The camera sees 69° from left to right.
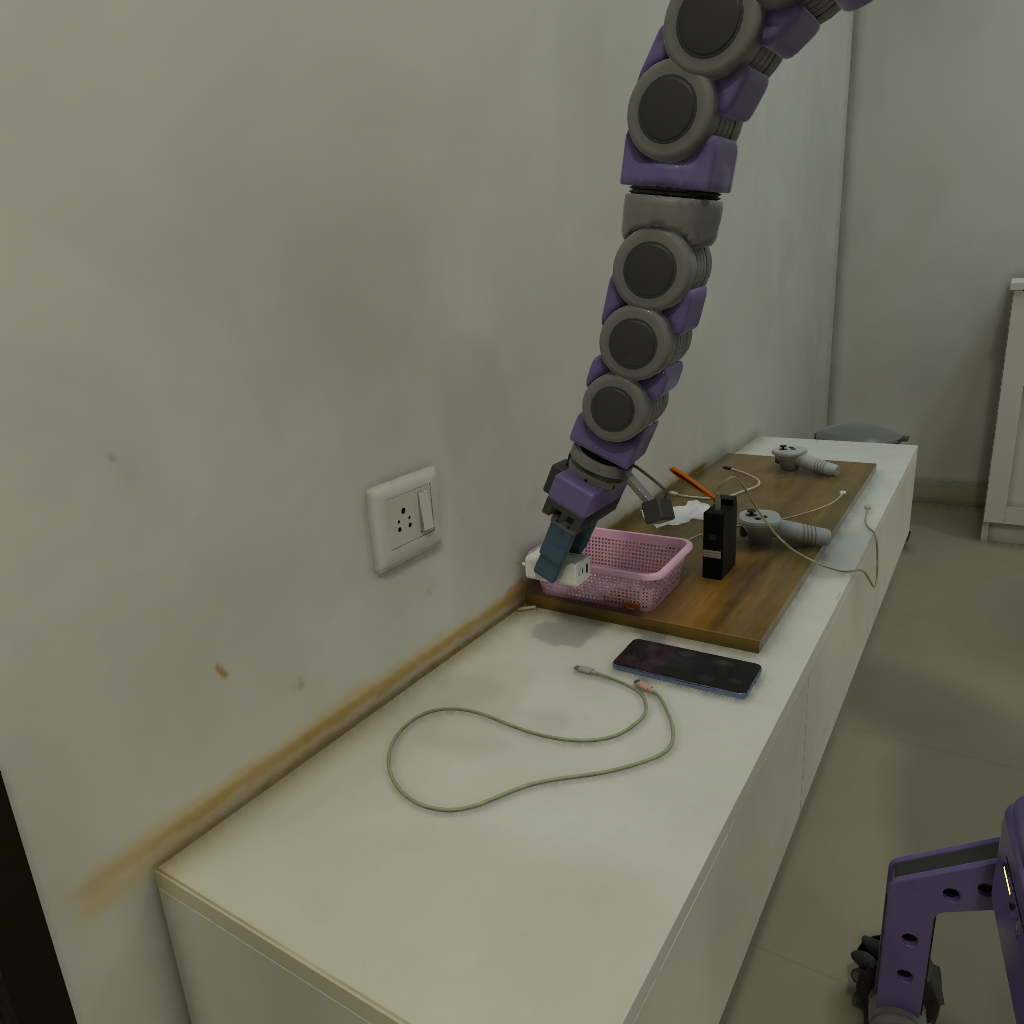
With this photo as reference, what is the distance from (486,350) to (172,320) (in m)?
0.438

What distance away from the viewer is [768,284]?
2025mm

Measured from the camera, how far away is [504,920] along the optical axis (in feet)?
1.846

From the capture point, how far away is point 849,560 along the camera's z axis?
3.931 feet

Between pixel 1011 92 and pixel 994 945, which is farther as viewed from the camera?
pixel 1011 92

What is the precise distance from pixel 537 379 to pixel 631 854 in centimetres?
65.7

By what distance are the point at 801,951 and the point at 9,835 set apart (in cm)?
96.2

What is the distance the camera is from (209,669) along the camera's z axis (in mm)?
659

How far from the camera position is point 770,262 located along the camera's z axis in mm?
2018

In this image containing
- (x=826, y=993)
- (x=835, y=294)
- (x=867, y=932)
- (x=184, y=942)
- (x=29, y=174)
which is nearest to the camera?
(x=29, y=174)

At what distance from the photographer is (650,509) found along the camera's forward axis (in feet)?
2.521

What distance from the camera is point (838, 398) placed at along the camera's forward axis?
9.500 ft

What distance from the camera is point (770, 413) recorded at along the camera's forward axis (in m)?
2.197

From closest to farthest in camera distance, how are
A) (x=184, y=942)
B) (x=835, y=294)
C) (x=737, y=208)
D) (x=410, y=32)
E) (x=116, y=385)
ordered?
1. (x=116, y=385)
2. (x=184, y=942)
3. (x=410, y=32)
4. (x=737, y=208)
5. (x=835, y=294)

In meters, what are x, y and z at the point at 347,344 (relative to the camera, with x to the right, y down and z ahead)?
(-0.166, -0.169, 0.754)

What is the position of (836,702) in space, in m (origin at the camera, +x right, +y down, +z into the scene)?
(0.503, 0.295, 1.160)

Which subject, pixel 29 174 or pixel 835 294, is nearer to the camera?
pixel 29 174

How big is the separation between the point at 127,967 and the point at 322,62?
31.89 inches

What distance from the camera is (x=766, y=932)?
3.427 feet

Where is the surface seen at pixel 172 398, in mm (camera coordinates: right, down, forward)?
(-273, -91, 601)

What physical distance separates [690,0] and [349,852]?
75.1 cm

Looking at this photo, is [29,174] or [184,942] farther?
[184,942]

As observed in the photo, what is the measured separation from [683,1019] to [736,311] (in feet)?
5.116
